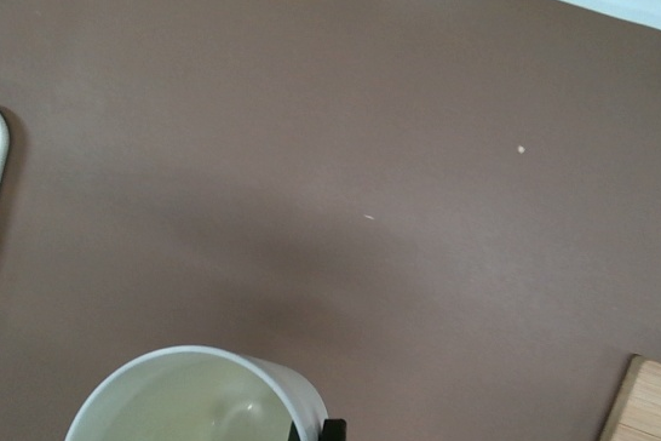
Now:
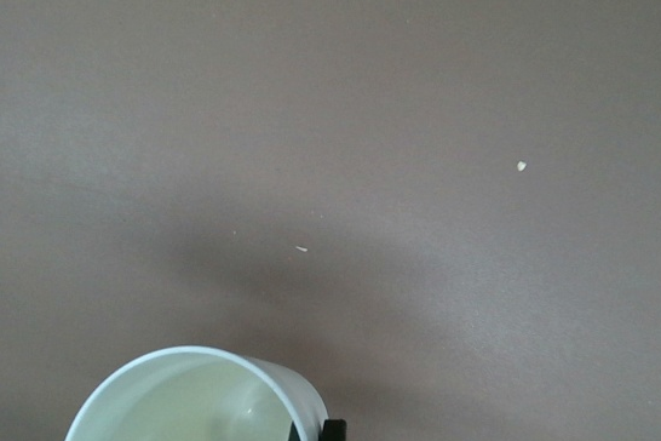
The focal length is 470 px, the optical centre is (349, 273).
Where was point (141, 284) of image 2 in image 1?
[255, 248]
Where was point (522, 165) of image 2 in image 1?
[522, 149]
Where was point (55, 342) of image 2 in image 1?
[196, 293]
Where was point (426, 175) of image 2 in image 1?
[454, 159]
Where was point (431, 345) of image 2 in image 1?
[463, 279]
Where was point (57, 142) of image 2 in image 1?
[185, 150]
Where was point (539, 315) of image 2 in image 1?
[537, 253]
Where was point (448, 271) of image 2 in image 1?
[472, 227]
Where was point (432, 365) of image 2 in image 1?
[464, 292]
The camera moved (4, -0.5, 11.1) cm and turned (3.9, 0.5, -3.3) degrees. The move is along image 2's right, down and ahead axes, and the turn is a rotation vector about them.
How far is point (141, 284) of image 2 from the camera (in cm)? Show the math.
In image 1: (255, 248)
Lens distortion: small
Corrected for the turn = (255, 248) rotated by (-3.9, -0.5, 3.3) degrees = (252, 274)
Shift in x = 252 − 141 = 111 px
Pixels from centre = 252 − 349 = -97 px
Depth = (focal length × move right − pixels from centre × move ahead) ÷ shift = (470 × 4 − (-97) × 11.1) ÷ 111 = (1880 − (-1076.7)) ÷ 111 = 2956.7 ÷ 111 = 26.6 cm
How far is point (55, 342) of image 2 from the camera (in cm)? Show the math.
In image 1: (196, 293)
Lens distortion: small
Corrected for the turn = (196, 293) rotated by (-3.9, -0.5, 3.3) degrees = (189, 316)
Shift in x = 189 − 55 = 134 px
Pixels from centre = 189 − 349 = -160 px
Depth = (focal length × move right − pixels from centre × move ahead) ÷ shift = (470 × 4 − (-160) × 11.1) ÷ 134 = (1880 − (-1776)) ÷ 134 = 3656 ÷ 134 = 27.3 cm
